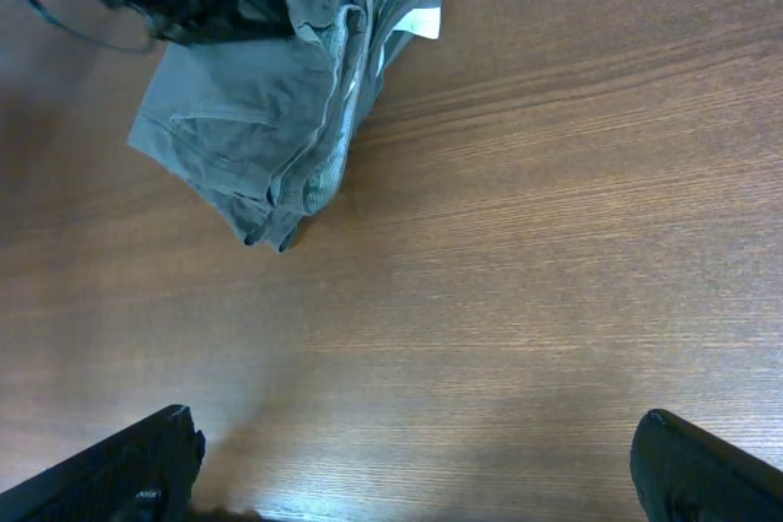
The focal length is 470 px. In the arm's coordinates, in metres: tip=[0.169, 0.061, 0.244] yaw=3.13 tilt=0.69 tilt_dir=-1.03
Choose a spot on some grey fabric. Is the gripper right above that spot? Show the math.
Grey fabric: at (255, 106)
Going straight down, the gripper lands at: (563, 356)
Error right in the picture ≈ -0.252 m
Error up in the picture ≈ 0.215 m
Picture right, in the arm's axes = (cos(yaw), sin(yaw)) = (cos(3.13), sin(3.13)) = (-1.000, 0.012)
Picture up, in the arm's axes = (-sin(yaw), cos(yaw)) = (-0.012, -1.000)
Move = error right × picture right + error up × picture up = -0.252 × (-1.000, 0.012) + 0.215 × (-0.012, -1.000) = (0.249, -0.218) m
Target = tip + move = (0.169, 0.061) + (0.249, -0.218) = (0.418, -0.157) m
Distance to move = √(0.249² + (-0.218)²) = 0.331 m
Lined up (within 0.02 m)? 0.331 ≥ 0.02, so no
